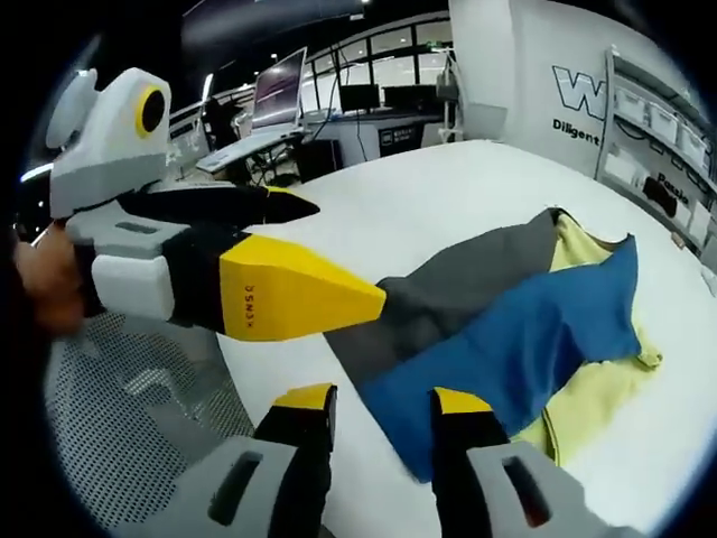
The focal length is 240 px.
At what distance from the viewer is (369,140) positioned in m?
1.87

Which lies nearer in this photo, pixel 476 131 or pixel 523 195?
pixel 523 195

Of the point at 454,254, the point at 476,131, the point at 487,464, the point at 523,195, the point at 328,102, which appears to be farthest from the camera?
the point at 328,102

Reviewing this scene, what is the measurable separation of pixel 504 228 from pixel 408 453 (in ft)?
0.97

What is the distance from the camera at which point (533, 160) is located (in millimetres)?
643

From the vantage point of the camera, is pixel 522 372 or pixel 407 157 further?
pixel 407 157

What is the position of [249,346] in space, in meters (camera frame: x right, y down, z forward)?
(-0.119, 0.063, 0.200)

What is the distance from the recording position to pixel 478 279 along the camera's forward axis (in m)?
0.21

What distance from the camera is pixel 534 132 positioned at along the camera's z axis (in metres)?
1.64

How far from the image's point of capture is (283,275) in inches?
2.43

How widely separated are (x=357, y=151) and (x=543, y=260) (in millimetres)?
2220

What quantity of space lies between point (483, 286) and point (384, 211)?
213 mm

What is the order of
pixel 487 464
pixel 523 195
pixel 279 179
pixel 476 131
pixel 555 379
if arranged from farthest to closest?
pixel 279 179 > pixel 476 131 > pixel 523 195 > pixel 555 379 > pixel 487 464

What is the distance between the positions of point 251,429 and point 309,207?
176 millimetres

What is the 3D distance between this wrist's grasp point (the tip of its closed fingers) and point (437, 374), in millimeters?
55

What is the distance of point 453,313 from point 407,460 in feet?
0.40

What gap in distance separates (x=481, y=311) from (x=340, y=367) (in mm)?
128

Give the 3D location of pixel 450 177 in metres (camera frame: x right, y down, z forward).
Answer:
(0.175, -0.232, 0.472)

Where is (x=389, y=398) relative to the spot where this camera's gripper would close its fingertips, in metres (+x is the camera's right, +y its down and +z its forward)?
(0.001, 0.030, 0.029)

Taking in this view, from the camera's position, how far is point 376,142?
1842 millimetres

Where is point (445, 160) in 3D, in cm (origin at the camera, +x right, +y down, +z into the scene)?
(20.4, -33.9, 58.1)

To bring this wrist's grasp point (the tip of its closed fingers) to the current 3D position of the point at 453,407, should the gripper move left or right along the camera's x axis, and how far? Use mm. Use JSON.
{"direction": "right", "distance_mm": 22}

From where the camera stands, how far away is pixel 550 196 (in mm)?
403

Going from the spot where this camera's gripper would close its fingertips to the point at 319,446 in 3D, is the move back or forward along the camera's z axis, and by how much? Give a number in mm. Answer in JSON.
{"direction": "back", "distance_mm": 65}

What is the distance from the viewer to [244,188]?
0.413 feet

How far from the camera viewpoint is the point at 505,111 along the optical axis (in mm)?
1425

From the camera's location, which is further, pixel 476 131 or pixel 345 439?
pixel 476 131
